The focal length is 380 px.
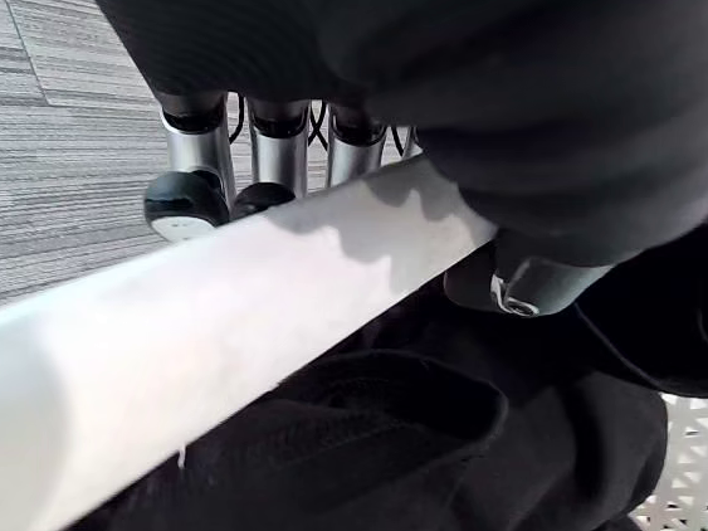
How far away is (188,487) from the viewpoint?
0.238 feet

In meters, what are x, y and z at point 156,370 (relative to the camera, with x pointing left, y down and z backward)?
(0.033, 0.018, -0.064)

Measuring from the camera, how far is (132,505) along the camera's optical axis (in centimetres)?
6.8

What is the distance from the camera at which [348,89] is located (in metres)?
0.075

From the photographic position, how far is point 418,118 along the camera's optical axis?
0.198ft

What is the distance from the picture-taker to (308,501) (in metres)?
0.079

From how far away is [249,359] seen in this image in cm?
7.6

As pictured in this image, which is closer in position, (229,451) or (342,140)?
(229,451)

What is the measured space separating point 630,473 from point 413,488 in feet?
0.344

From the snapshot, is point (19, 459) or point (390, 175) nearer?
point (19, 459)

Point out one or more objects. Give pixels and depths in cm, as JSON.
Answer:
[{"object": "black cloth", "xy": [387, 461], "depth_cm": 9.0}]

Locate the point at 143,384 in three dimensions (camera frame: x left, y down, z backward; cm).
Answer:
(3.5, 2.0, -6.3)

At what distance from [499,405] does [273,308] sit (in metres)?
0.063

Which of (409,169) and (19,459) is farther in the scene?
(409,169)

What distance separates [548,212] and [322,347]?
2.15 inches

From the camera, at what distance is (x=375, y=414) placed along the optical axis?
3.81 inches

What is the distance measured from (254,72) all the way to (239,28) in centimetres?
1.1

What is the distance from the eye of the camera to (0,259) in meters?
0.505
